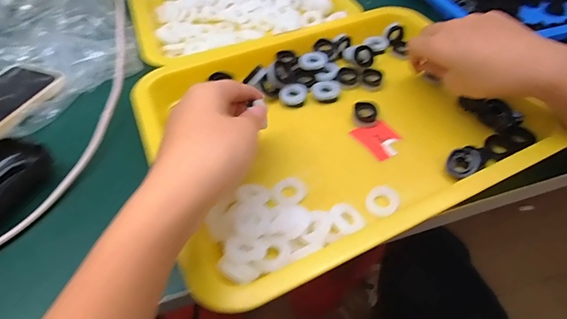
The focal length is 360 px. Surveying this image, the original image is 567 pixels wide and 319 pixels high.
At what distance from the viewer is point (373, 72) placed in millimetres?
380

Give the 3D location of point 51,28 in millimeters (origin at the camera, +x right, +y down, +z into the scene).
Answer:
(-267, -152, 437)

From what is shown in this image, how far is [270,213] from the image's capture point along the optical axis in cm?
26.8

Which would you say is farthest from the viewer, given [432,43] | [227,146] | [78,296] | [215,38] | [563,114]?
[215,38]

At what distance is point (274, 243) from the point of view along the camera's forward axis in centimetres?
26.0

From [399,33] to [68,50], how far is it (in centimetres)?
37.9

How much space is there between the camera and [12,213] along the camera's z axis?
317 millimetres

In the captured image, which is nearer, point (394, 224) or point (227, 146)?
point (227, 146)

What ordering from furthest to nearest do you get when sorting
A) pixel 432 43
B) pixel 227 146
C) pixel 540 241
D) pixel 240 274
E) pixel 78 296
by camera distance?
1. pixel 540 241
2. pixel 432 43
3. pixel 240 274
4. pixel 227 146
5. pixel 78 296

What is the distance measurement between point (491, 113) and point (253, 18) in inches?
12.15

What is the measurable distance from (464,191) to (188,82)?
0.266m

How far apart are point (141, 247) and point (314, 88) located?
9.61 inches

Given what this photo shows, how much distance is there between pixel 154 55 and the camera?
398 mm

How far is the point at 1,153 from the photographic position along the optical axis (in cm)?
33.3

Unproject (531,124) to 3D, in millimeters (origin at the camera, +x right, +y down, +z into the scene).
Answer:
(222, -31, 309)

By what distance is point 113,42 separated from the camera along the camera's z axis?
420 millimetres

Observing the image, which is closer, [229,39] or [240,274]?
[240,274]

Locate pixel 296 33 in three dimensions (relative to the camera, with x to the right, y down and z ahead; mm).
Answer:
(15, -141, 403)

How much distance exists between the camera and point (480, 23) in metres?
0.287

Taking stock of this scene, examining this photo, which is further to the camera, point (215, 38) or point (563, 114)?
point (215, 38)

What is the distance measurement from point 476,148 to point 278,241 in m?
0.190

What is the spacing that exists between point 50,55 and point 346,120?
1.116 feet

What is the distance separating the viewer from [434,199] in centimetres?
26.3
